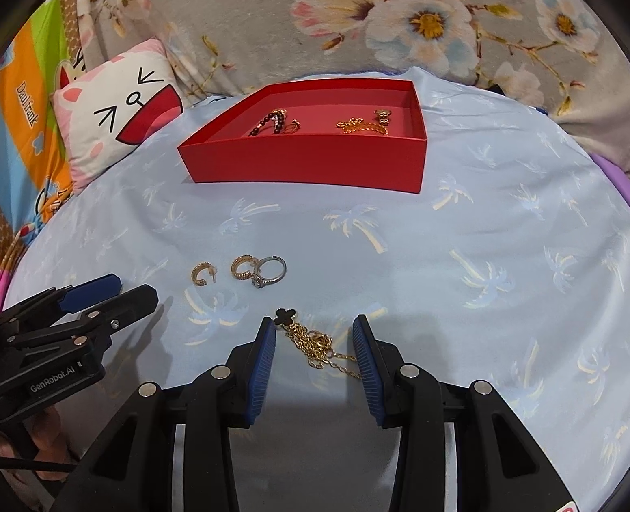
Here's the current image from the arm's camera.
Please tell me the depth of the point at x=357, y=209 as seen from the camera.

I'd say 7.4 inches.

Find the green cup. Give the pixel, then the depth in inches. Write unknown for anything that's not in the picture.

unknown

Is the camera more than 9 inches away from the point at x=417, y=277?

no

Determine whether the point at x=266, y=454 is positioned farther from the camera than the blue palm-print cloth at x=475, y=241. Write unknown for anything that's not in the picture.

no

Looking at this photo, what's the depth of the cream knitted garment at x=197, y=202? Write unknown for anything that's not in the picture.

unknown

